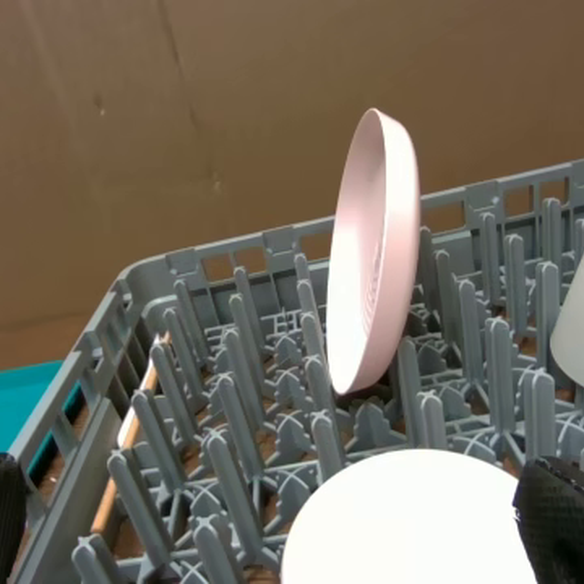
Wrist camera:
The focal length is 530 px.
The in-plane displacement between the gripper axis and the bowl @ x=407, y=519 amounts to five centimetres right and eight centimetres down.
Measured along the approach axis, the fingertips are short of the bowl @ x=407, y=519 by seven centimetres.
